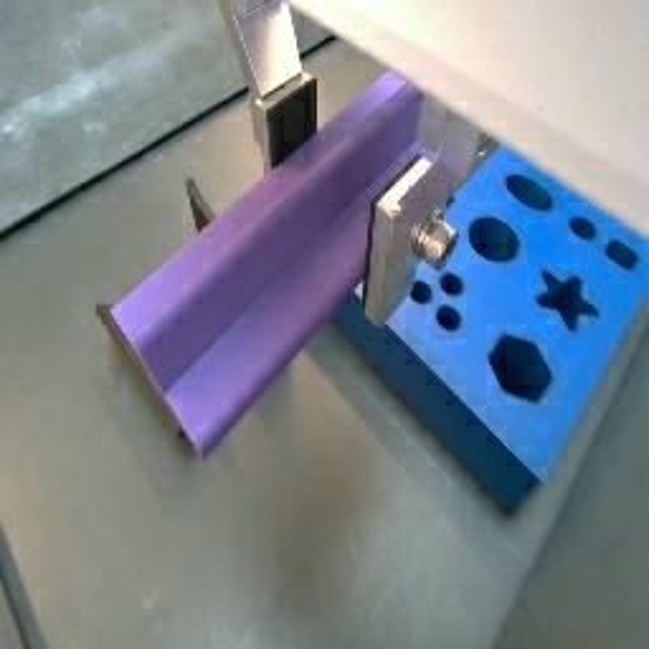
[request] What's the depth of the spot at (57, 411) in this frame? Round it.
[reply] It's about 0.31m away.
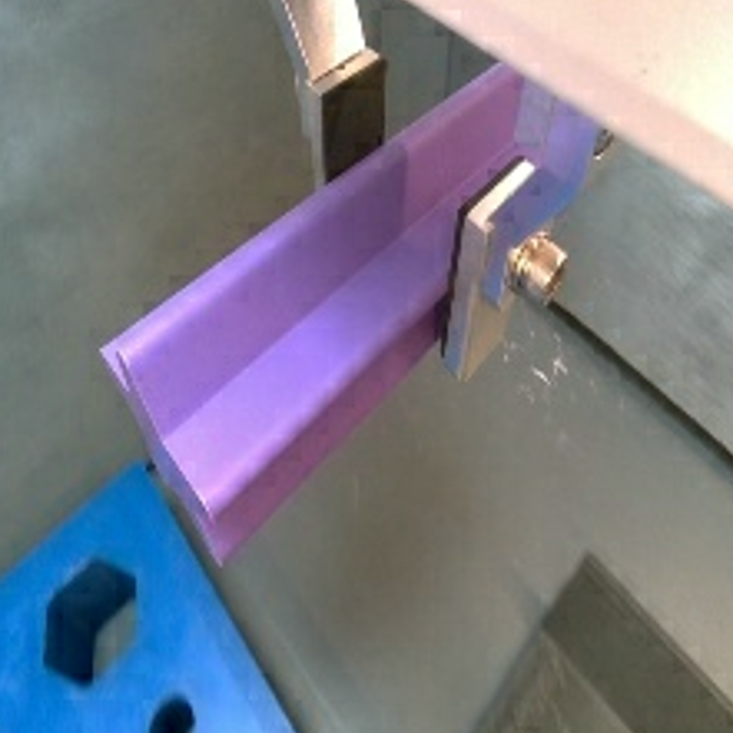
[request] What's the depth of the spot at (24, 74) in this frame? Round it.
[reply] It's about 0.27m away.
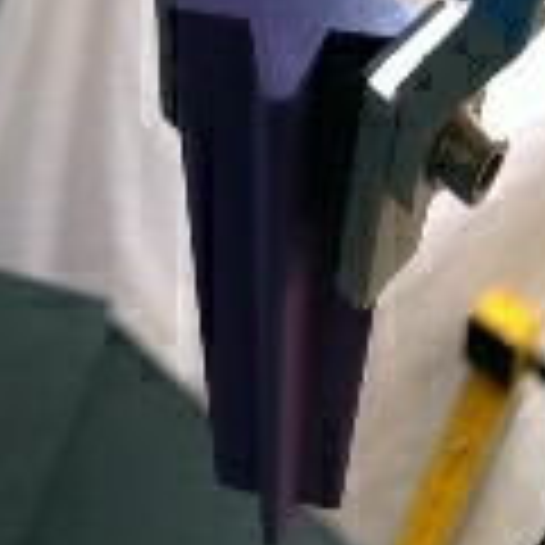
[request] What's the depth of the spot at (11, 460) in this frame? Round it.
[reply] It's about 0.53m away.
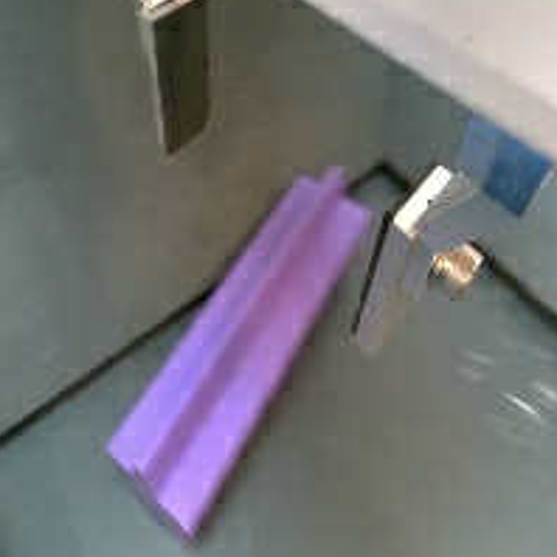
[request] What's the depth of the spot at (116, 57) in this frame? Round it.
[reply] It's about 0.20m away.
